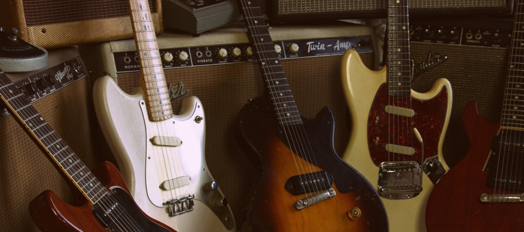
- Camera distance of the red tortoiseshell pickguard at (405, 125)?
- 4.3 ft.
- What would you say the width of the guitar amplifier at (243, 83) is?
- 2.2 ft.
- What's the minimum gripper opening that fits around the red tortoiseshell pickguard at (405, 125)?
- 0.6 ft.
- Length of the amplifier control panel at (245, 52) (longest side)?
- 2.0 ft.
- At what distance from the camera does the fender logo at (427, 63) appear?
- 4.6 ft.
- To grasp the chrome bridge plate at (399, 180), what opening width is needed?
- 0.3 ft.
